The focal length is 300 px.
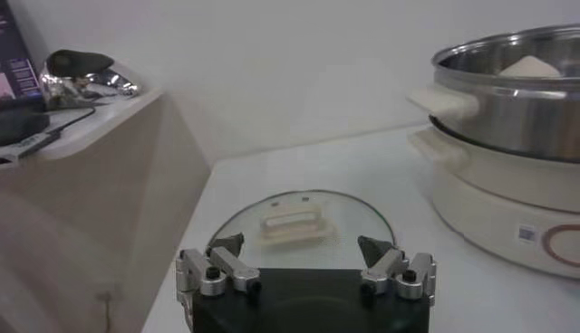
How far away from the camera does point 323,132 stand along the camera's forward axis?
73.6cm

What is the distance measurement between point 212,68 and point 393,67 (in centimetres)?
40.6

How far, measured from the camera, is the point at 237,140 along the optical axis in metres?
0.747

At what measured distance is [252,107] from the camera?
0.708 metres

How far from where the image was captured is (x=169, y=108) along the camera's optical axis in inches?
27.87

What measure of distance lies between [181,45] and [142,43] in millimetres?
85

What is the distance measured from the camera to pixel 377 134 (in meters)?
0.716

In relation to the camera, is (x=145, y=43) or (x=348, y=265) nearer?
(x=348, y=265)

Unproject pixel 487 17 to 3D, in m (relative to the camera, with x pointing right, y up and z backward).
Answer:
(0.412, 0.316, -0.620)

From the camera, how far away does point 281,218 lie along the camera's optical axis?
0.420m

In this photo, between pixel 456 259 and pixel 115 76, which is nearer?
pixel 456 259

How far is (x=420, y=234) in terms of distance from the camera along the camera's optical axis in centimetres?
41.8

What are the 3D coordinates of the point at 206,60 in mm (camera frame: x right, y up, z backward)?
(-189, 239, -659)

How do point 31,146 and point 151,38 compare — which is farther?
point 151,38

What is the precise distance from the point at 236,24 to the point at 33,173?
67.8cm

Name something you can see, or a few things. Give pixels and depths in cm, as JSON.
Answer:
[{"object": "cream handle", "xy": [294, 223], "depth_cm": 42.1}, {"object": "steamer", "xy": [507, 109], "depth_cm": 27.4}]

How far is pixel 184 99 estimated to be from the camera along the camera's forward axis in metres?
0.699

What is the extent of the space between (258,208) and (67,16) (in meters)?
0.573
